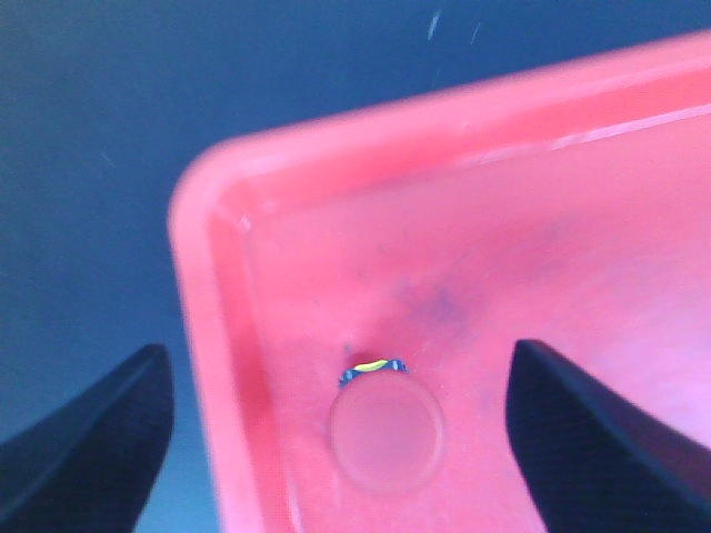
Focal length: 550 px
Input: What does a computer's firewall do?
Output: It filters network traffic to block unwanted connections.
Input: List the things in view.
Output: A pinkish-red tray, a round pinkish-red object, two dark gripper fingers and a dark blue surface.
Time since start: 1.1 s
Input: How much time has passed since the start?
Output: 1.1 s have passed since the start.
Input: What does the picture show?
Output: A gripper's two dark fingers are over a pinkish-red tray holding a round, similarly coloured object with a bit of blue and yellow at its edge.
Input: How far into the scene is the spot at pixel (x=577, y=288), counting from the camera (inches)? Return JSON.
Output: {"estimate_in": 10.4}
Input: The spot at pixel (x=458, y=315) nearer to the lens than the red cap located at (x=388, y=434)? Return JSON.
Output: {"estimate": false}
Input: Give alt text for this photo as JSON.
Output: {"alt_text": "A round pinkish-red object in a pinkish-red tray on a dark blue surface, with two dark gripper fingers at the edges"}
